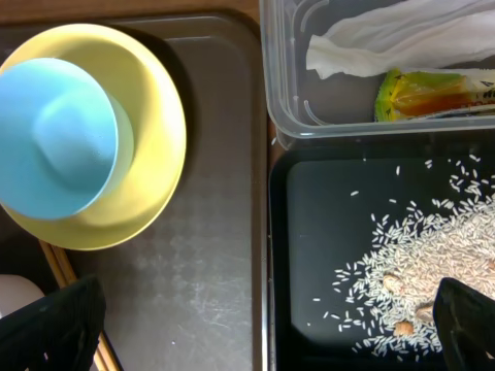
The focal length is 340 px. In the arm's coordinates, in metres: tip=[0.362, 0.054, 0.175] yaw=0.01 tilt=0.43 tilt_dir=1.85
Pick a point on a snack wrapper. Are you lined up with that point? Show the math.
Snack wrapper: pixel (423, 93)
Where the gripper would land: (292, 223)
Gap right in the picture ≈ 0.095 m
Gap up in the picture ≈ 0.098 m
Picture right, in the arm's axes = (cos(yaw), sin(yaw)) = (cos(0.01), sin(0.01)) = (1.000, 0.010)
Picture up, in the arm's axes = (-sin(yaw), cos(yaw)) = (-0.010, 1.000)
Move = gap right × picture right + gap up × picture up = 0.095 × (1.000, 0.010) + 0.098 × (-0.010, 1.000) = (0.094, 0.099) m
Goal = tip + move = (0.362, 0.054) + (0.094, 0.099) = (0.456, 0.153) m
Length of the move = √(0.094² + 0.099²) = 0.137 m
Lined up (within 0.02 m)? 0.137 ≥ 0.02, so no
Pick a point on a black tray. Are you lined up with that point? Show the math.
Black tray: pixel (322, 226)
Where the gripper would land: (292, 223)
Gap right in the picture ≈ 0.024 m
Gap up in the picture ≈ -0.002 m
Picture right, in the arm's axes = (cos(yaw), sin(yaw)) = (cos(0.01), sin(0.01)) = (1.000, 0.010)
Picture up, in the arm's axes = (-sin(yaw), cos(yaw)) = (-0.010, 1.000)
Move = gap right × picture right + gap up × picture up = 0.024 × (1.000, 0.010) + (-0.002) × (-0.010, 1.000) = (0.024, -0.002) m
Goal = tip + move = (0.362, 0.054) + (0.024, -0.002) = (0.386, 0.052) m
Length of the move = √(0.024² + (-0.002)²) = 0.024 m
Lined up (within 0.02 m)? 0.024 ≥ 0.02, so no
